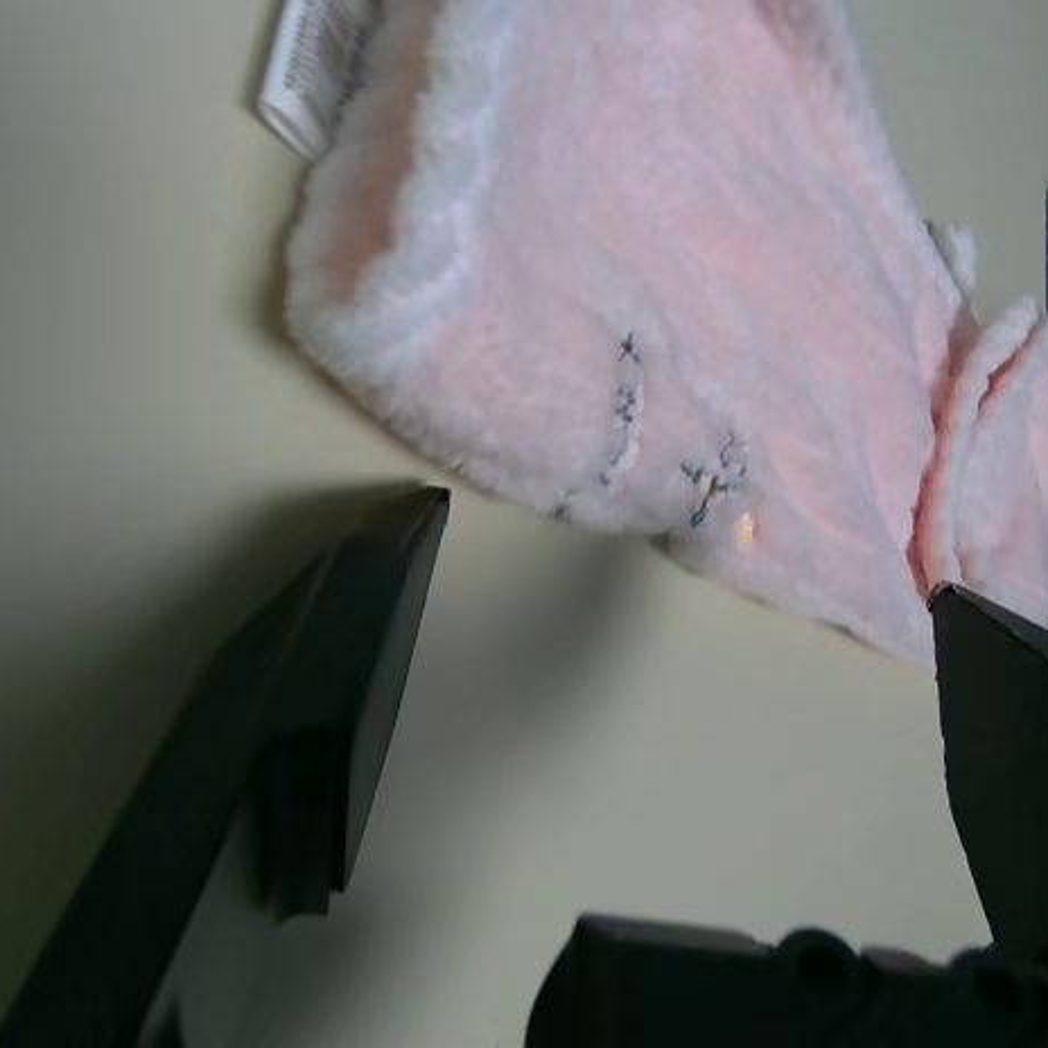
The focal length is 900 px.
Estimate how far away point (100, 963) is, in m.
0.061
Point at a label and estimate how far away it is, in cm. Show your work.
Pixel: (310, 50)
Edge pixels: (271, 41), (358, 65)
Size in pixels = √((358 - 271)² + (65 - 41)²) = 90 px
Actual size ≈ 1.2 cm
Distance = focal length × actual size / size in pixels = 900 × 1.2 / 90 = 12.0 cm
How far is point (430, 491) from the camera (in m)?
0.121
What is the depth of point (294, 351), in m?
0.112
